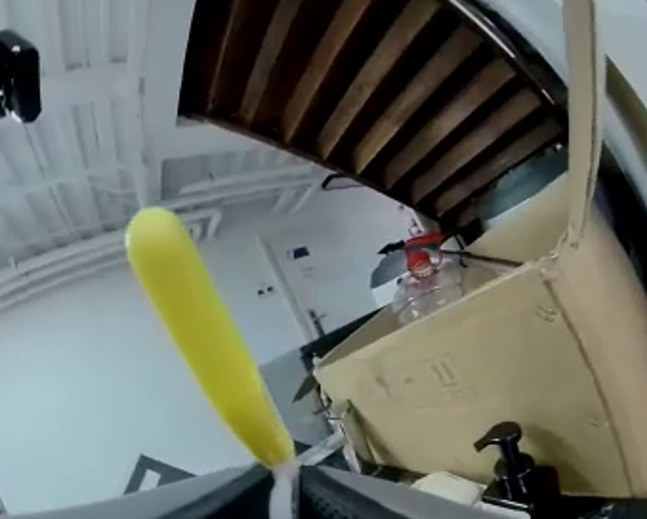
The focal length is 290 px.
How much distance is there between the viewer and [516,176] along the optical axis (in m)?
1.07

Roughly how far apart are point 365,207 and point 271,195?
132.6cm

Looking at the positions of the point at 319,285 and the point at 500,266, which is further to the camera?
the point at 319,285

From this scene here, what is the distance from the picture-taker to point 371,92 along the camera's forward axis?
1566 mm

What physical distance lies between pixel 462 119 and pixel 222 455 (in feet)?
9.72

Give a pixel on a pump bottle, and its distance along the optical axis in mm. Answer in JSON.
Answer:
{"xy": [506, 466], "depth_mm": 228}

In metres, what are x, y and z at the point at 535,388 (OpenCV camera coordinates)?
(0.212, 0.114, 0.232)

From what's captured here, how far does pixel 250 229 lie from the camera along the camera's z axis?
10.070 ft

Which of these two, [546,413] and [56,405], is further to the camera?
[56,405]

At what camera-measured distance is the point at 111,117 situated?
146.1 centimetres

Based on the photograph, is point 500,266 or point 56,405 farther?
point 56,405

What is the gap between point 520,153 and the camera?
1769mm

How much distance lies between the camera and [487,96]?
1487 millimetres

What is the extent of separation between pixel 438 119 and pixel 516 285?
6.083ft

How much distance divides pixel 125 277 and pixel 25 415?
147.5cm

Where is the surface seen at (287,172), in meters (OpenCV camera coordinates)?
(-0.322, -0.807, 2.666)

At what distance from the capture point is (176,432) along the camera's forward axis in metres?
1.84

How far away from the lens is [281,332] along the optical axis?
8.805 feet
